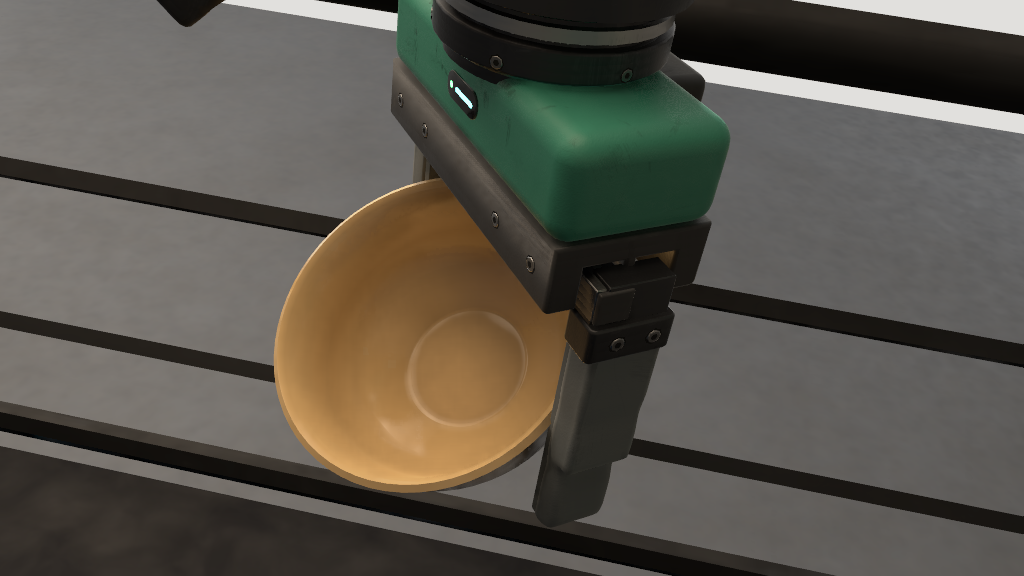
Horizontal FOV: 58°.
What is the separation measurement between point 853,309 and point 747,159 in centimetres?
60.0

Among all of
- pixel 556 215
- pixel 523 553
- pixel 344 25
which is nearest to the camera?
pixel 556 215

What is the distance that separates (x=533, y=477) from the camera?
55.83 inches

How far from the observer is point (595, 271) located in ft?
0.748

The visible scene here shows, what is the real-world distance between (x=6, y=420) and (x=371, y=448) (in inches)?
13.64

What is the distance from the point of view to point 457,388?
321mm

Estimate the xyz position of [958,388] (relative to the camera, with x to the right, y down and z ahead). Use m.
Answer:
(0.812, 0.183, 1.680)

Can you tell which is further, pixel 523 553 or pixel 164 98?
pixel 164 98

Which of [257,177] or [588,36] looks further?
[257,177]

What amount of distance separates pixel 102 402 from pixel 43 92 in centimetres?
114.3

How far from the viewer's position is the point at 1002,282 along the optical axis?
197.3 cm

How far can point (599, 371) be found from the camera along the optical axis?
0.238 meters

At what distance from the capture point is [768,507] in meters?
1.414

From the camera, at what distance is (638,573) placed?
1.296 meters

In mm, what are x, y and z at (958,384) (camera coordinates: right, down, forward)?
(817, 177, 1689)

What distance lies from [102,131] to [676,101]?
85.33 inches

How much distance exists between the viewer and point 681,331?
1738 mm

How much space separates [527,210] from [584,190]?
0.080ft

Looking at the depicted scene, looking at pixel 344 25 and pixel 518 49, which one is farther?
pixel 344 25

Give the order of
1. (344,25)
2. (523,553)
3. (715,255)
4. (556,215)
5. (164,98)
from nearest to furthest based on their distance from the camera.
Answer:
1. (556,215)
2. (523,553)
3. (715,255)
4. (164,98)
5. (344,25)

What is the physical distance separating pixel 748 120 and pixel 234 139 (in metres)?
1.333

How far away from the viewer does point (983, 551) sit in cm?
138.4

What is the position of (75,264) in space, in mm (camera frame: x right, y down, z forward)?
(-818, -44, 1730)
